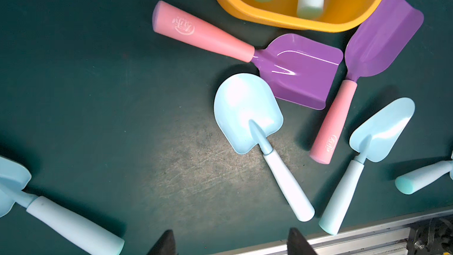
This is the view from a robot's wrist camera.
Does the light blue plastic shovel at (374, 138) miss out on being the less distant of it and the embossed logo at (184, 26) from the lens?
yes
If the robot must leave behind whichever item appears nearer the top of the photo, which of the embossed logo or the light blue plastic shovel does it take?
the light blue plastic shovel
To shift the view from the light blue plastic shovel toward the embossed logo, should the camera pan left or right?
left
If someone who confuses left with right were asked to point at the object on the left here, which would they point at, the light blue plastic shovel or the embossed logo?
the light blue plastic shovel
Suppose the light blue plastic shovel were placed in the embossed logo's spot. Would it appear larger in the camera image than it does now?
yes
